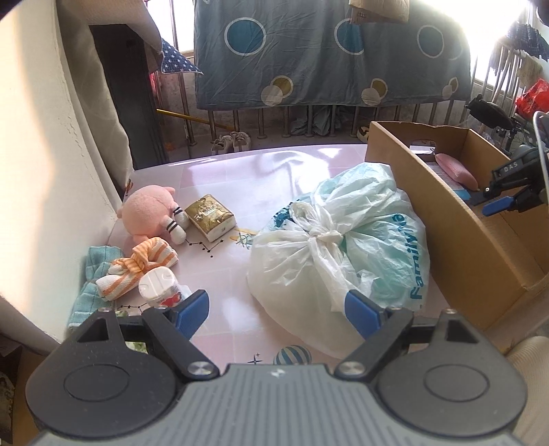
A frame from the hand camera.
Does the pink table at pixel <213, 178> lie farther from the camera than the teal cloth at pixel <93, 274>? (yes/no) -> Yes
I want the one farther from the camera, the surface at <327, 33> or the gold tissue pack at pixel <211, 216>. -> Comparing the surface at <327, 33> with the gold tissue pack at pixel <211, 216>, the object at greater depth is the surface at <327, 33>.
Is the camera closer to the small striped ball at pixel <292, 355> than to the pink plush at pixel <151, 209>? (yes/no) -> Yes
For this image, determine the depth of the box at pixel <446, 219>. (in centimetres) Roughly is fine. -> Relative to the camera, the box at pixel <446, 219> sits at a depth of 27 cm.
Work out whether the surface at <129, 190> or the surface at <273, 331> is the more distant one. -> For the surface at <129, 190> versus the surface at <273, 331>, the deeper object is the surface at <129, 190>.
